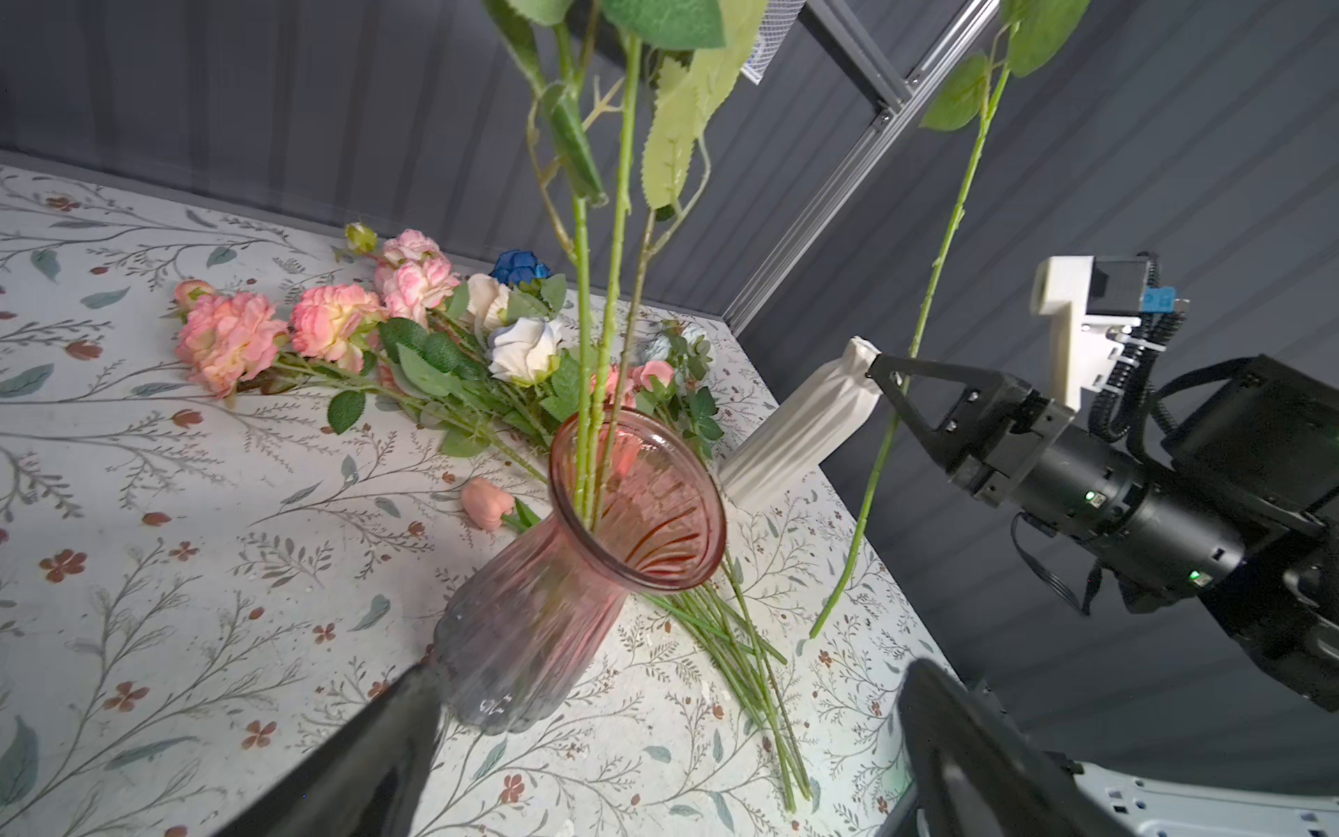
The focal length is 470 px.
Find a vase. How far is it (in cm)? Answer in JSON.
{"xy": [532, 614], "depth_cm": 24.7}
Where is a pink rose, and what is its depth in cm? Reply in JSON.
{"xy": [230, 329], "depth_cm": 32.1}
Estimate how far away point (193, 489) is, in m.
0.31
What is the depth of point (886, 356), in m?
0.33
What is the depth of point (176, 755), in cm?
23.7
